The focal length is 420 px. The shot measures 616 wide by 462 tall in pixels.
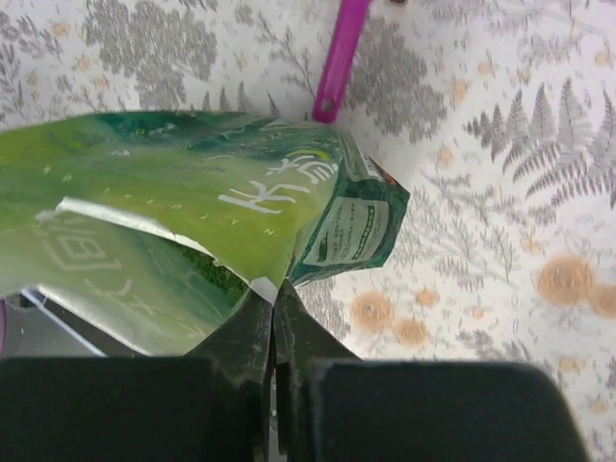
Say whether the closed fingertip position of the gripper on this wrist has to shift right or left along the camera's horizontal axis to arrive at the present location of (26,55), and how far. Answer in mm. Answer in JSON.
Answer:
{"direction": "left", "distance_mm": 302}

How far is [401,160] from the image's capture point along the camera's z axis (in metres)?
0.393

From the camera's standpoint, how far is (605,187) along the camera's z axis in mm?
370

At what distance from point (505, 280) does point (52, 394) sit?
41.5 centimetres

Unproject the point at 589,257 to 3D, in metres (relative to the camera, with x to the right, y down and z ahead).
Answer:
(0.245, 0.023, 0.379)

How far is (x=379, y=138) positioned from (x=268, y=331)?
32.6 centimetres

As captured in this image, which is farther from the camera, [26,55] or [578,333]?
[26,55]

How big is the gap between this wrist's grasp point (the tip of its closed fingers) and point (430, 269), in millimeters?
284

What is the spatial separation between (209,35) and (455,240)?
30.9 centimetres

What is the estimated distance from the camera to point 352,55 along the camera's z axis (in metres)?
0.360

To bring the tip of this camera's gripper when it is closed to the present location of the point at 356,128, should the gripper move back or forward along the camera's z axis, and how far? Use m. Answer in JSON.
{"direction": "forward", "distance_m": 0.247}

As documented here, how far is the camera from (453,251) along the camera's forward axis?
0.396m

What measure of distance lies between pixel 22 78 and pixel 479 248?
0.517m

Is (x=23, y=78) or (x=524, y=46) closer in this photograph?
(x=524, y=46)

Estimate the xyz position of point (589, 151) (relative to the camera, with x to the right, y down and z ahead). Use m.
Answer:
(0.237, -0.067, 0.368)

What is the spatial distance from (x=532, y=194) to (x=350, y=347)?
22.0cm

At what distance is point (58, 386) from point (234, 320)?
68 mm

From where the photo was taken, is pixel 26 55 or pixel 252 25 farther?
pixel 26 55

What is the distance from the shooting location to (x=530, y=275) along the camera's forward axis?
38.9 centimetres

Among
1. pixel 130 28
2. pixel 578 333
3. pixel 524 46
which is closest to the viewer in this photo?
pixel 524 46

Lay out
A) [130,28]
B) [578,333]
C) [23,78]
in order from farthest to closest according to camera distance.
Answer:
1. [23,78]
2. [130,28]
3. [578,333]

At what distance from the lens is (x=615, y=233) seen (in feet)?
1.224

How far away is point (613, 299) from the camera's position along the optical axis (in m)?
0.380

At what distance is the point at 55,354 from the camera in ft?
1.589

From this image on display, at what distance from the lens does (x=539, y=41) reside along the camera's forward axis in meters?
0.363

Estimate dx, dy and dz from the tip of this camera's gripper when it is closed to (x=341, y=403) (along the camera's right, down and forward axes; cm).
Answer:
(1.5, -0.7, -11.7)

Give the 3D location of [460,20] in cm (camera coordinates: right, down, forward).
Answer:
(13.1, -18.2, 37.0)
